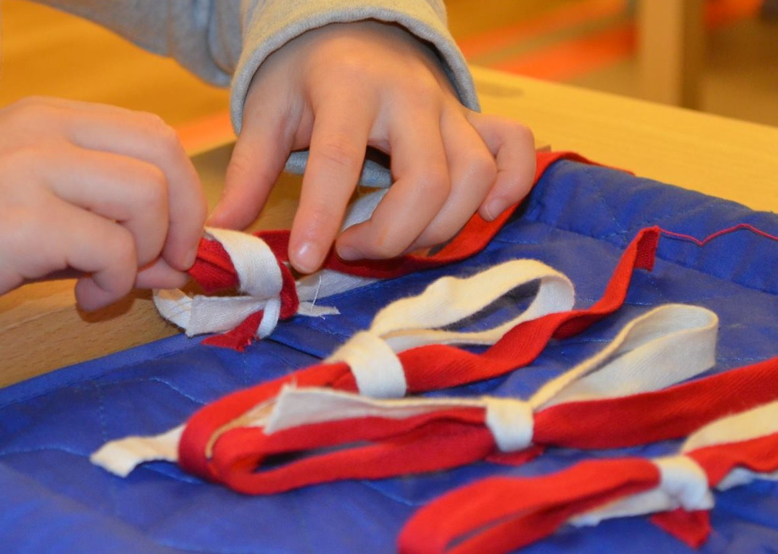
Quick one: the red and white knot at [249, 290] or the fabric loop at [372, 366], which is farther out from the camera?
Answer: red and white knot
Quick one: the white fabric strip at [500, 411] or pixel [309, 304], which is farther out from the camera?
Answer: pixel [309, 304]
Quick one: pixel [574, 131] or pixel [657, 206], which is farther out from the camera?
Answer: pixel [574, 131]
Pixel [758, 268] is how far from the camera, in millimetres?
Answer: 430
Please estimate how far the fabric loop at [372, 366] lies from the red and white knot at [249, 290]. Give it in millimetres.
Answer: 70
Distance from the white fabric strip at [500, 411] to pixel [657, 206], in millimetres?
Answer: 147
